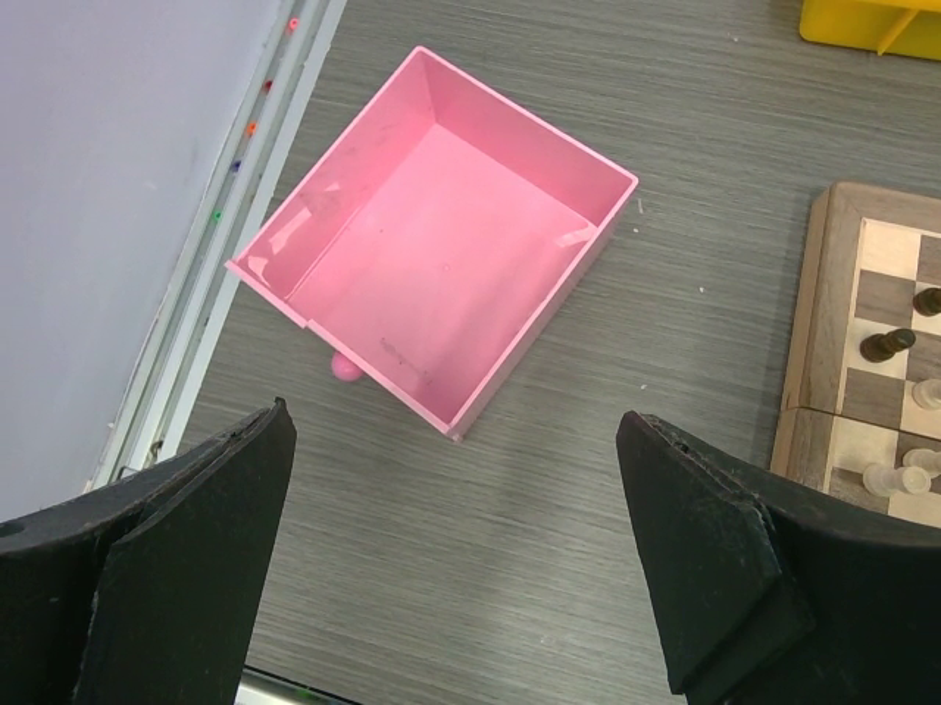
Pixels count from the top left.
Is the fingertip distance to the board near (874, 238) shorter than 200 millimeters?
no
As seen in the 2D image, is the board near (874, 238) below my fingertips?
no
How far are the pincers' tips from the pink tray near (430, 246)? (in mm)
241 millimeters
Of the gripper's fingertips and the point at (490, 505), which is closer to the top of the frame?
the gripper's fingertips
